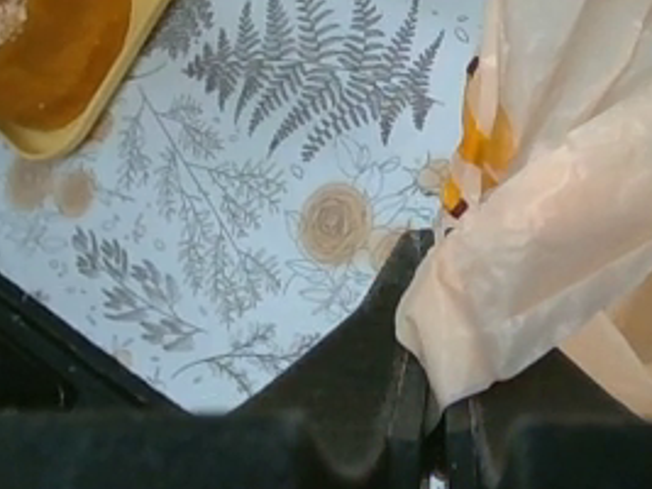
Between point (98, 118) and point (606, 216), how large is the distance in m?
0.487

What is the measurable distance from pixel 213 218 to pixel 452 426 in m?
0.426

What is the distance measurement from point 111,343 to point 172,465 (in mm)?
501

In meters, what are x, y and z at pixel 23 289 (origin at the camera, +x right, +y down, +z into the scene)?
(-0.167, 0.024, 0.568)

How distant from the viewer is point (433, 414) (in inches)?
3.37

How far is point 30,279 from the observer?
565 mm

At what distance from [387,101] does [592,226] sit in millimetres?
360

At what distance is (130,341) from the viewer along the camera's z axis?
517 millimetres

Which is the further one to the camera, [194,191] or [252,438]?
[194,191]

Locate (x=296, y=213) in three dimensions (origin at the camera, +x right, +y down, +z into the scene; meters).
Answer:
(-0.013, -0.015, 0.474)

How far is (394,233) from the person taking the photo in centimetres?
44.2

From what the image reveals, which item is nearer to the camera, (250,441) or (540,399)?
(250,441)

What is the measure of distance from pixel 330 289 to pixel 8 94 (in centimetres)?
21.5

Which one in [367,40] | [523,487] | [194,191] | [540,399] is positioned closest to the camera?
[523,487]

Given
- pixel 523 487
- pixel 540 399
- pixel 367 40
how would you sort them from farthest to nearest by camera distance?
pixel 367 40 > pixel 540 399 > pixel 523 487

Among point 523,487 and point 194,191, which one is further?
point 194,191

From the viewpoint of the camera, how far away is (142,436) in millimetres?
37

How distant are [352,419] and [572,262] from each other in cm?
3.5

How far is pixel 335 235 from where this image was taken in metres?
0.459

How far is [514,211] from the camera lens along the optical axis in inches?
3.98

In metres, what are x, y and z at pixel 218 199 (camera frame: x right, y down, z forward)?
(-0.054, -0.024, 0.502)

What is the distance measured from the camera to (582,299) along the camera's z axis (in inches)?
3.94

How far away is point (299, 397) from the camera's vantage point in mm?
87
